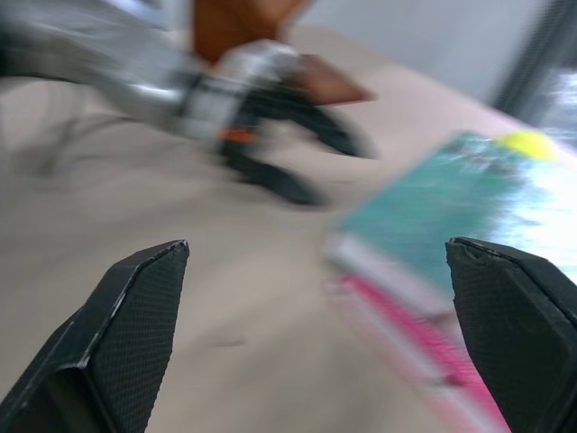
Prompt: Guess how far the spot at 517,327 is from the lens. [cm] Leave out the unit.
Response: 6.8

Prompt: Guess how far the spot at 509,326 is from the lens. [cm] Leave out the unit.
Response: 7.0

Prompt: Guess how far the spot at 180,71 is from the lens. [cm] Leave out the unit.
Response: 27.1

Prompt: Guess how far the spot at 559,222 is from the lens. [cm] Leave out the unit.
Response: 27.5

Prompt: Guess how far the spot at 480,352 is from the lens. [cm] Leave out the unit.
Response: 8.1

Prompt: Guess how far the spot at 279,96 is from the lens. [cm] Leave out the unit.
Response: 28.2

Prompt: So how far is the spot at 180,71 from the spot at 374,247, in cm? Leave out the unit.
Response: 19.8

